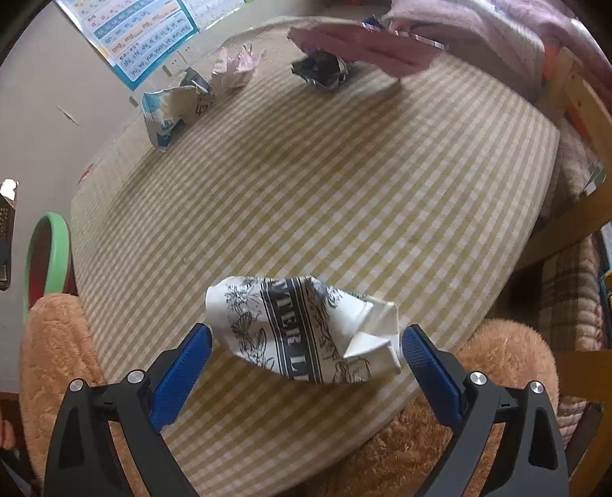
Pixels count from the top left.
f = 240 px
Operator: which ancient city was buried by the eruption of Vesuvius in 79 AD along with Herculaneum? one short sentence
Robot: Pompeii was buried by that eruption.
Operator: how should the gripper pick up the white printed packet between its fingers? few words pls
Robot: gently, with a light squeeze
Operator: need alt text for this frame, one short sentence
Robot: A gripper with blue pads reaches for a white printed packet on a checked tabletop with other wrappers.
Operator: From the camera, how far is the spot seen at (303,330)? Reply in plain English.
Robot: It's roughly 9.9 cm from the lens.
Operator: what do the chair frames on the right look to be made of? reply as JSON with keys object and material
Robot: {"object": "chair frame", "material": "wood"}
